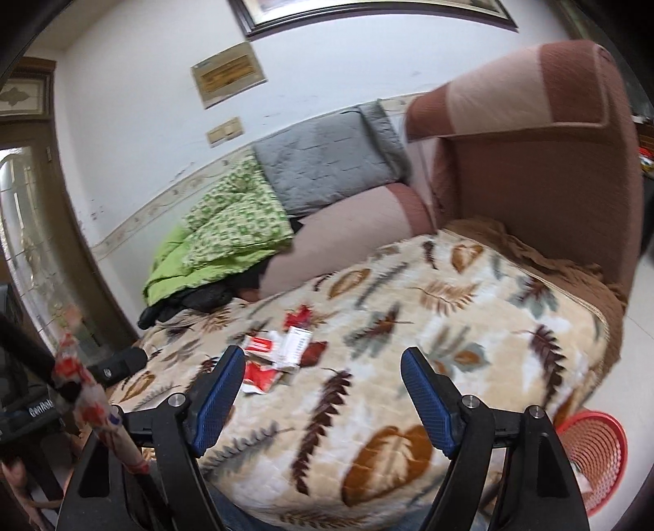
Measured from the camera, pixel (271,103) is 0.915 m away.
From the viewpoint of this photo, pixel (240,199) is 0.980 m away.
The z-distance from the camera to pixel (426,201) is 0.876 m.
The distance between the lens and pixel (283,331) is 0.634 m.
